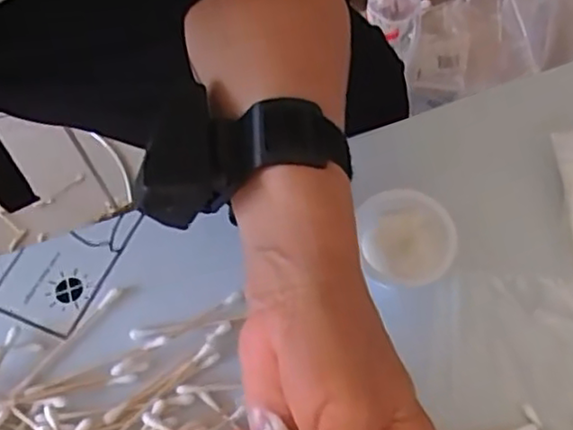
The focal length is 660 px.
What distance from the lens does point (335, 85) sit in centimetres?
33.3

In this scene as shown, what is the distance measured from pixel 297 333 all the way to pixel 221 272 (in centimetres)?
10.6

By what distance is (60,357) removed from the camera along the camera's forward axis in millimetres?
342

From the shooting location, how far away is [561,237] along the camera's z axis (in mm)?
347

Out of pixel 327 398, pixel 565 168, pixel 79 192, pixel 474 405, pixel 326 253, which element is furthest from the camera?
pixel 79 192

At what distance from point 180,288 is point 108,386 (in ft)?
0.192

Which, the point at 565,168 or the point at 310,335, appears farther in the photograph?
the point at 565,168

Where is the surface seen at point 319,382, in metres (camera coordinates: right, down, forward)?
(0.012, 0.061, 0.240)

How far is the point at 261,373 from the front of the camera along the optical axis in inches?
10.76

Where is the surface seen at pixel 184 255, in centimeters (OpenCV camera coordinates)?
(-5.4, 2.1, 36.1)

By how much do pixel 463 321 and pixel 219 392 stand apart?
12.8 centimetres

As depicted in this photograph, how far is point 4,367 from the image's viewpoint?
33.8 centimetres

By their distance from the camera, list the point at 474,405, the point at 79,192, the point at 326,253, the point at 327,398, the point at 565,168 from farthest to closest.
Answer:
the point at 79,192
the point at 565,168
the point at 474,405
the point at 326,253
the point at 327,398

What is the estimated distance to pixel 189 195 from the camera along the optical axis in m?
0.292

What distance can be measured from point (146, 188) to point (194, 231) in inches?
3.14

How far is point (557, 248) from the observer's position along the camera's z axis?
345mm

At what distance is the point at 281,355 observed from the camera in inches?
10.36

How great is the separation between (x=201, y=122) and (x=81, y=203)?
2.074ft

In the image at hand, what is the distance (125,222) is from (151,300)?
0.166ft

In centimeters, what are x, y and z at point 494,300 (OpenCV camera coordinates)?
(10.8, 4.4, 33.8)

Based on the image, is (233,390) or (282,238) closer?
(282,238)

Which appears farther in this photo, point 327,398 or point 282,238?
point 282,238

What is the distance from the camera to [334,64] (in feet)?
1.094
